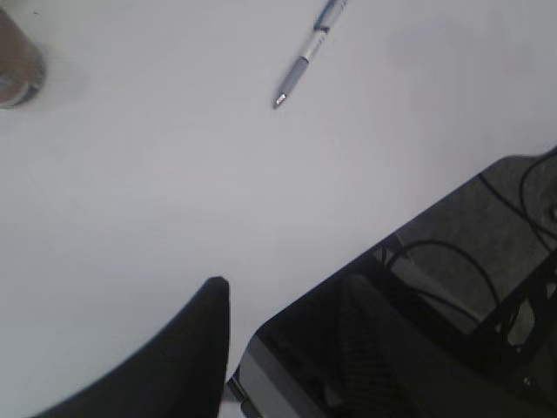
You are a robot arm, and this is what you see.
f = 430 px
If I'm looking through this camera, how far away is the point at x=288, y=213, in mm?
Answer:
397 mm
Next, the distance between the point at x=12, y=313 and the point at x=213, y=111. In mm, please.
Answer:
231 mm
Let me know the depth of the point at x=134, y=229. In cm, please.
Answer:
36.5 cm
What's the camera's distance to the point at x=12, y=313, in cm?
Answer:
34.1 cm
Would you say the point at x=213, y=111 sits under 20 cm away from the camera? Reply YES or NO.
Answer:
NO
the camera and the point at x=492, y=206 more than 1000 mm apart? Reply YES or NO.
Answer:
YES
